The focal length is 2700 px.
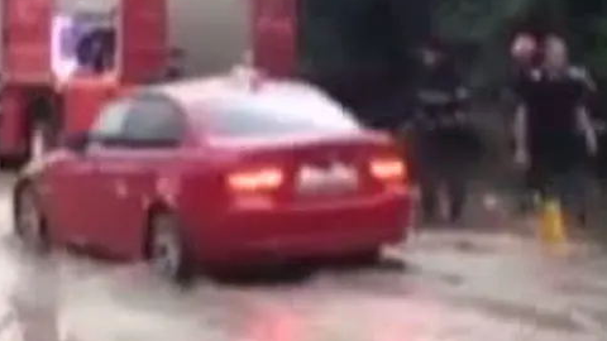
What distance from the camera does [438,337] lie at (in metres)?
15.1

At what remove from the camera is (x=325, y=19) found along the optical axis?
123 feet

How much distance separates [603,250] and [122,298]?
442 centimetres

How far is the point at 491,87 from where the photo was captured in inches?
1276

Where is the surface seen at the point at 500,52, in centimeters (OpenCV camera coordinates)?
(235, -142, 3224)

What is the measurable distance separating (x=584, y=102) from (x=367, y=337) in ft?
20.0

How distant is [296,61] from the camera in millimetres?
30222

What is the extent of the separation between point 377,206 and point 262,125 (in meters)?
0.99

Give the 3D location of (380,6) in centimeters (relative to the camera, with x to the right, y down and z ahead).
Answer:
(104, -223, 3668)

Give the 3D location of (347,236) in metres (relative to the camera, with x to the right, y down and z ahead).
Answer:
(0.29, 0.45, 18.23)

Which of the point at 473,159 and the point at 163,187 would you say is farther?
the point at 473,159

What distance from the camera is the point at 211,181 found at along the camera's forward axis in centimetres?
1797

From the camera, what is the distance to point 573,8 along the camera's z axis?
31032 millimetres

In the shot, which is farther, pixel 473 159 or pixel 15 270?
pixel 473 159

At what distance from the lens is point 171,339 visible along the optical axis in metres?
15.4

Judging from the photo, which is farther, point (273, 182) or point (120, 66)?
point (120, 66)

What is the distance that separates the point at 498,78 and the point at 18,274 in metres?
13.3

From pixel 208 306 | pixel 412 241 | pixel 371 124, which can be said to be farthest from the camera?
pixel 371 124

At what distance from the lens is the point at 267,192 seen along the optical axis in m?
17.9

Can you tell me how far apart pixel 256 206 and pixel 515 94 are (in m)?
3.65

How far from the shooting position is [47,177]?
21.2 metres

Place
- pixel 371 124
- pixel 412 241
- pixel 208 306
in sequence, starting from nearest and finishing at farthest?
pixel 208 306
pixel 412 241
pixel 371 124

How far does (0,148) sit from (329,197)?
15548mm
